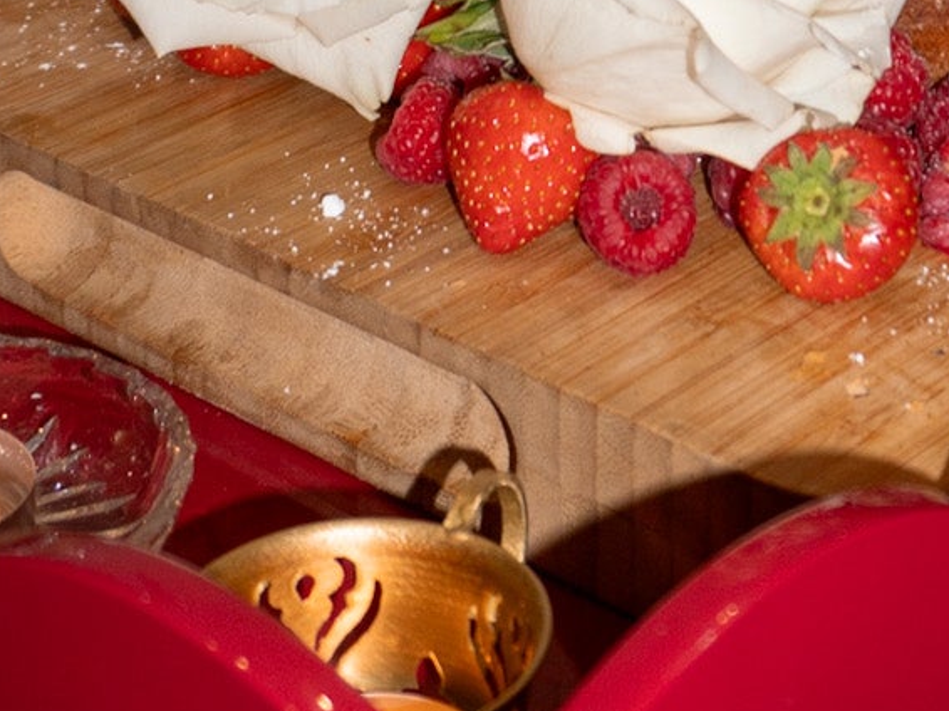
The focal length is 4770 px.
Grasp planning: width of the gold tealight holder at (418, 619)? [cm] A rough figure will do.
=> 6 cm.
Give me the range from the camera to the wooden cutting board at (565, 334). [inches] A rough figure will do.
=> 40 in.
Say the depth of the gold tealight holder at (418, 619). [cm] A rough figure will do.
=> 96 cm.
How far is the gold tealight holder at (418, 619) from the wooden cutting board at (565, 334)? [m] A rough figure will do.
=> 0.08 m.
